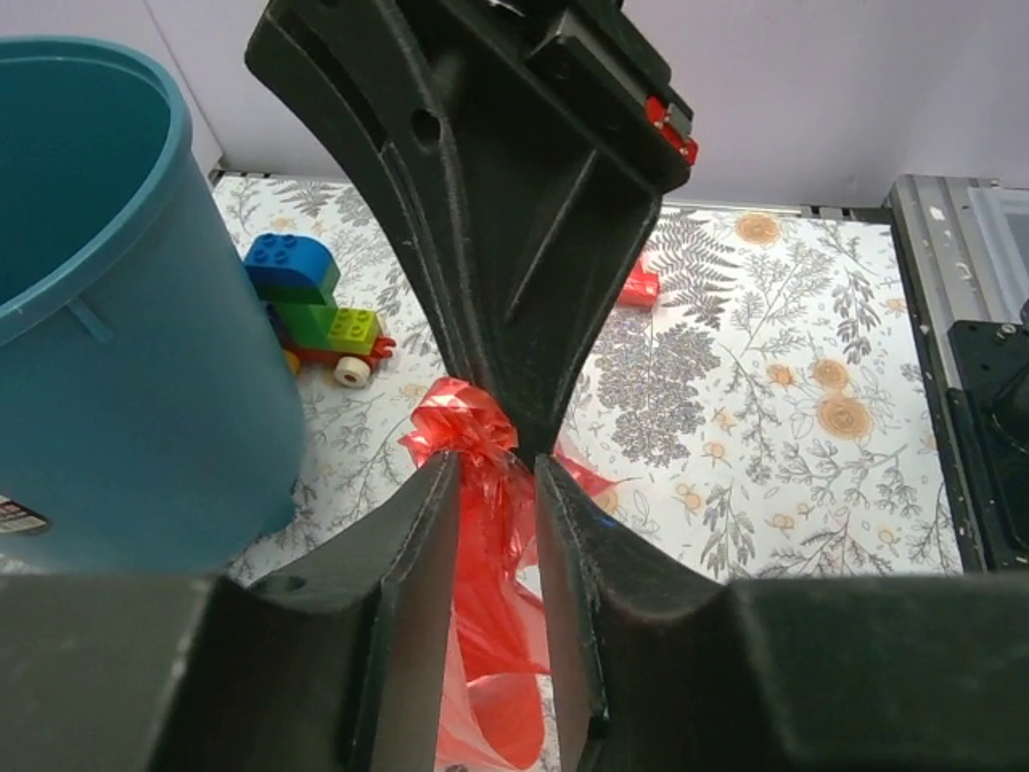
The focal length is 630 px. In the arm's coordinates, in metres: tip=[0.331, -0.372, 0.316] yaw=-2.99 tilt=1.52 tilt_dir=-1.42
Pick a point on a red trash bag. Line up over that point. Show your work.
Red trash bag: at (487, 599)
Spot straight below the gripper: (534, 710)
Gap right in the picture ≈ -0.004 m
Gap up in the picture ≈ -0.022 m (measured parallel to the ground, though from here the point appears above the landing spot)
Picture right, in the arm's axes = (cos(yaw), sin(yaw)) = (cos(-2.99), sin(-2.99)) = (-0.989, -0.151)
Picture up, in the arm's axes = (-sin(yaw), cos(yaw)) = (0.151, -0.989)
Move = gap right × picture right + gap up × picture up = -0.004 × (-0.989, -0.151) + (-0.022) × (0.151, -0.989) = (0.001, 0.022) m
Target = tip + move = (0.331, -0.372) + (0.001, 0.022) = (0.332, -0.350) m
Length of the move = √(0.001² + 0.022²) = 0.022 m
Already lined up (within 0.02 m)? 0.022 ≥ 0.02, so no
